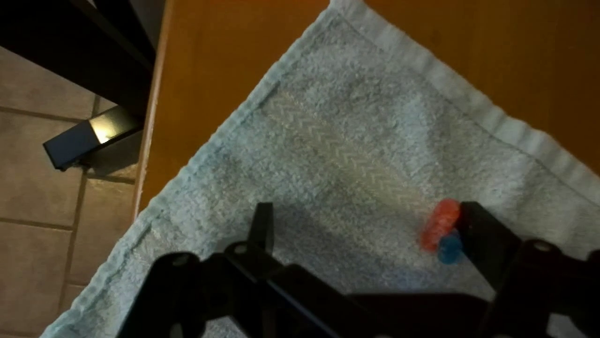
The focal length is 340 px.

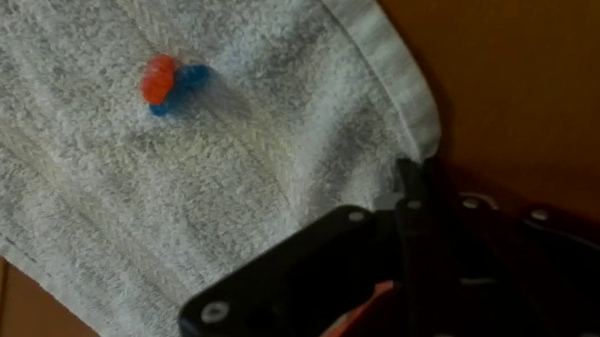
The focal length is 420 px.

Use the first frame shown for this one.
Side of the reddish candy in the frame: right.
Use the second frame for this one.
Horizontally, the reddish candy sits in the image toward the left.
